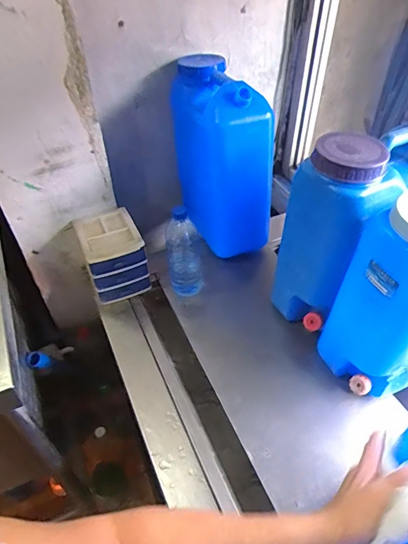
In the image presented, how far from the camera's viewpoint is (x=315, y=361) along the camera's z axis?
0.889 metres

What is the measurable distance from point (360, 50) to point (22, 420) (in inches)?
54.91

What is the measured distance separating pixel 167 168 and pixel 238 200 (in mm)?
396

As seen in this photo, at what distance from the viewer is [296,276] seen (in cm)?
86.8

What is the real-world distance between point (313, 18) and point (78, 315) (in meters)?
1.055

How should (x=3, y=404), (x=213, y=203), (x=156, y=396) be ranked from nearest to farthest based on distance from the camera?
1. (x=3, y=404)
2. (x=156, y=396)
3. (x=213, y=203)

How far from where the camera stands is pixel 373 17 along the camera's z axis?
1.235 metres

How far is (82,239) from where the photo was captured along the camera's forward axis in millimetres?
986

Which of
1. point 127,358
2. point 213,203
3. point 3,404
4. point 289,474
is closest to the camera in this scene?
point 3,404

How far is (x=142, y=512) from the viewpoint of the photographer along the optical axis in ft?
1.218

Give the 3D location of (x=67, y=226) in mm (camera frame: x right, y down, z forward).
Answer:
(-348, -115, 1038)

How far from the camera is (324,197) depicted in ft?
2.334

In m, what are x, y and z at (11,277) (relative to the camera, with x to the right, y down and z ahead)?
(-0.516, 0.016, 1.086)

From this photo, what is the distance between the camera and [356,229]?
0.699 m

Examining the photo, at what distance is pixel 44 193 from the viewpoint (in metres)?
0.957

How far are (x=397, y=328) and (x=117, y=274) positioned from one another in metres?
0.625

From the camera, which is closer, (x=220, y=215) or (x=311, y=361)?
(x=311, y=361)

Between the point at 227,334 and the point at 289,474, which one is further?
the point at 227,334

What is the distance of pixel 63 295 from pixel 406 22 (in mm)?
1335

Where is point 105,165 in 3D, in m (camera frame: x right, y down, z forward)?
(-0.231, -0.250, 0.958)

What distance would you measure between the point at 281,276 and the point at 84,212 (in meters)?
0.519

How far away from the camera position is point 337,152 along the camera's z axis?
2.179 ft

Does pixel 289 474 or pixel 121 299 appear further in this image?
pixel 121 299
